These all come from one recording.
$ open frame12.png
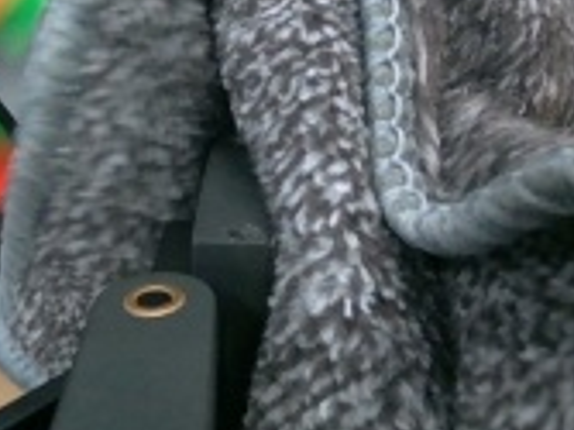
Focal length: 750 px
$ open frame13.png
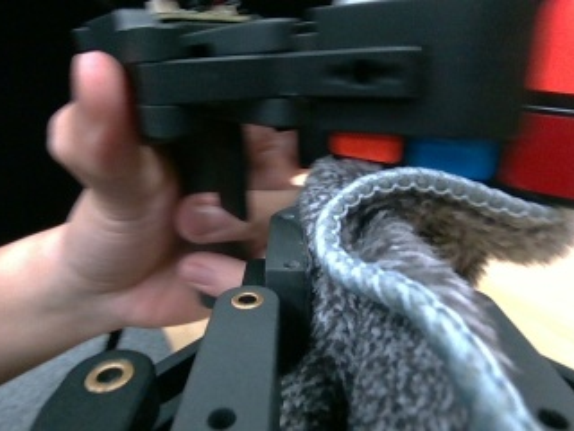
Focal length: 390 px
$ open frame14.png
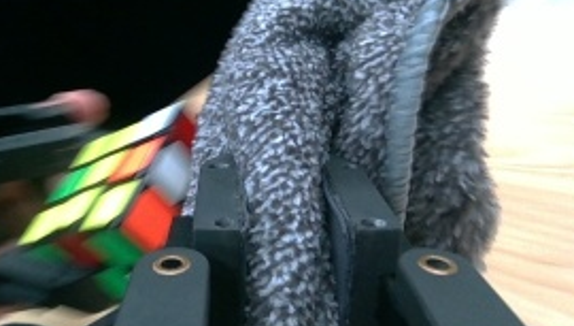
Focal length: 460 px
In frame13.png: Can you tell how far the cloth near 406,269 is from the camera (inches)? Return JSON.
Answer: {"value_in": 2.7}
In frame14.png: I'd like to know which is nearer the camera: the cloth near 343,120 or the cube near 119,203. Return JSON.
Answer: {"value": "cloth"}
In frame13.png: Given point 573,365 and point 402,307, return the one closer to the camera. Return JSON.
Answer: {"value": "point 402,307"}
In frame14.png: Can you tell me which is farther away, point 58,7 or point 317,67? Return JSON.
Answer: {"value": "point 58,7"}
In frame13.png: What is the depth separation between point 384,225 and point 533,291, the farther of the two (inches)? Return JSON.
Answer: {"value_in": 7.1}
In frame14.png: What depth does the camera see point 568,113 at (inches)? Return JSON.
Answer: {"value_in": 14.5}
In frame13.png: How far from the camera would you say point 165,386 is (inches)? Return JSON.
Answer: {"value_in": 2.8}
